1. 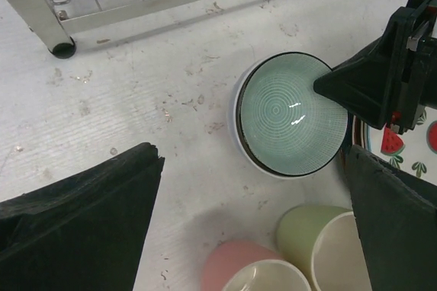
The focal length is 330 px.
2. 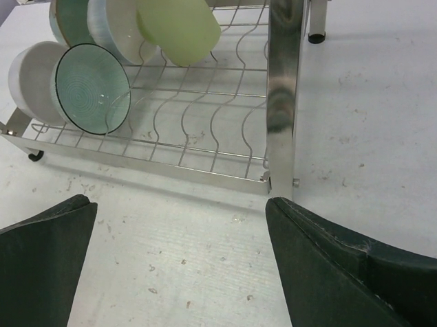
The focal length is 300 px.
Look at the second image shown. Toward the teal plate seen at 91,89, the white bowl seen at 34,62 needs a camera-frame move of 6.5 cm right, 3.0 cm down and 1.8 cm forward.
